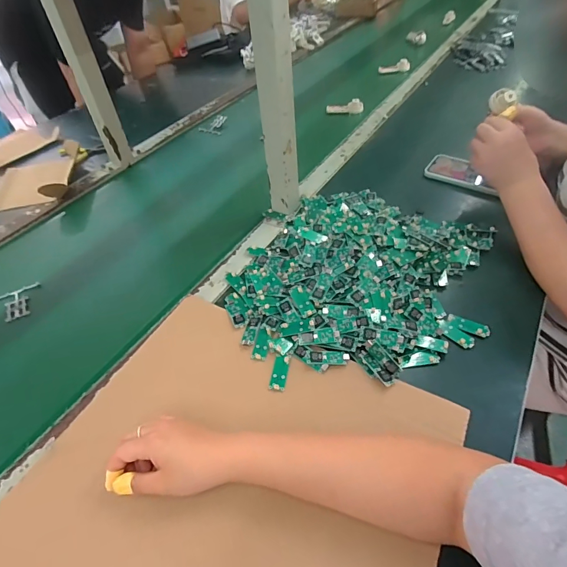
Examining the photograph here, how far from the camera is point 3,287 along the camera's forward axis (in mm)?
701

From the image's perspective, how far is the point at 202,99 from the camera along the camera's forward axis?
120.1 centimetres

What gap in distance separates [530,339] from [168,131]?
893 mm

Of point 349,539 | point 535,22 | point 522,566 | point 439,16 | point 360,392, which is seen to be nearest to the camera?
point 522,566

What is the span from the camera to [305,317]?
49.1 cm

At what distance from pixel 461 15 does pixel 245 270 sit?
61.49 inches

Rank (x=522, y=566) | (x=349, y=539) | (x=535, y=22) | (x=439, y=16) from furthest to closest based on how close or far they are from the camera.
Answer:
(x=439, y=16) > (x=535, y=22) > (x=349, y=539) > (x=522, y=566)

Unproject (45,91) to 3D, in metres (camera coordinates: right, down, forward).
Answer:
(-0.830, -0.672, 1.313)

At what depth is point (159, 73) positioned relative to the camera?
53.41 inches

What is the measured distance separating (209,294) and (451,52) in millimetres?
1184

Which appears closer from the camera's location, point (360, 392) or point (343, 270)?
point (360, 392)

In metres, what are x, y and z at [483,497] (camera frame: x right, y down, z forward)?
(0.151, 0.161, 0.283)

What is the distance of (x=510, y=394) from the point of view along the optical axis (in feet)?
1.415

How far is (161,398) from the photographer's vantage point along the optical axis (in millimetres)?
450

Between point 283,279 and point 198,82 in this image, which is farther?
point 198,82

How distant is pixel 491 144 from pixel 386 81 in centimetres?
65.3

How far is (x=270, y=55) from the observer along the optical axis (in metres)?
0.491

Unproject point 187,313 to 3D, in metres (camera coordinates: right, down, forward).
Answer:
(-0.136, 0.042, 0.534)

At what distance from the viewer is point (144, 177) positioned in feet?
2.832

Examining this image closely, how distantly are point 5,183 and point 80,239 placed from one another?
0.734 ft

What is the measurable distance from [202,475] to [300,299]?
0.804ft

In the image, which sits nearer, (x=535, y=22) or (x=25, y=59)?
(x=535, y=22)

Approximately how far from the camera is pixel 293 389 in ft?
1.445
